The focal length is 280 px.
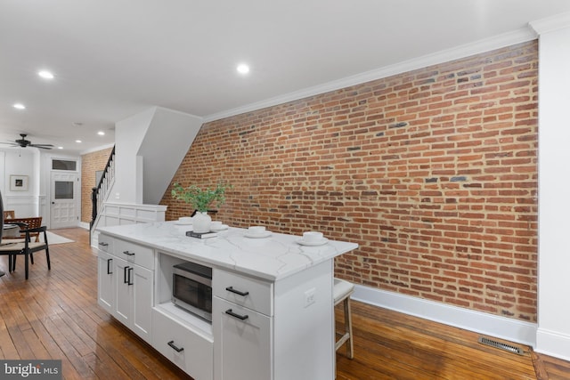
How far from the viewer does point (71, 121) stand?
534 centimetres

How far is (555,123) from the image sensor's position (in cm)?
214

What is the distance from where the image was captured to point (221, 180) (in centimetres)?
484

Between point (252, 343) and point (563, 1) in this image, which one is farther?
point (563, 1)

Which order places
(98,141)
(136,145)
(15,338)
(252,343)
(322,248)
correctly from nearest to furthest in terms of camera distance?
(252,343)
(322,248)
(15,338)
(136,145)
(98,141)

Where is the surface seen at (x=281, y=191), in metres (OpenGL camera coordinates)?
(-0.04, -0.03, -3.97)

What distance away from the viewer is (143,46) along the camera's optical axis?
2.58 m

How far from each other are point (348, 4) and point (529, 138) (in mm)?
1849

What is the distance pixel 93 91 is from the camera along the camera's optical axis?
12.2ft

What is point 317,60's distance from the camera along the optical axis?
287 cm

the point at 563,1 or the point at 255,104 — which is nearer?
the point at 563,1

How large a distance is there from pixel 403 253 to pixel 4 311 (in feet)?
13.8

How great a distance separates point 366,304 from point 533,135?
7.35ft

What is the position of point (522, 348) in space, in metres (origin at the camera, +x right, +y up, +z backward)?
(1.93, -1.29, -2.24)

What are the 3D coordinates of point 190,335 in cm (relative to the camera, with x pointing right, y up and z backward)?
(-60, -92, -173)

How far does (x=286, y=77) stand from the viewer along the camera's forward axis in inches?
131

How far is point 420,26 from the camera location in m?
2.28

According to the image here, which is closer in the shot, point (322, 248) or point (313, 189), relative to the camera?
point (322, 248)

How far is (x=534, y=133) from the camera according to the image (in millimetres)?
2281

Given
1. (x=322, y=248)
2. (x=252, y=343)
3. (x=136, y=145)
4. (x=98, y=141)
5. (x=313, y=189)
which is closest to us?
(x=252, y=343)

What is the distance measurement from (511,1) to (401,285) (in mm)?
2585

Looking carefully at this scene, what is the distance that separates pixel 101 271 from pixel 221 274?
190 cm

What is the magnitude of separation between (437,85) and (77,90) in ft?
14.4
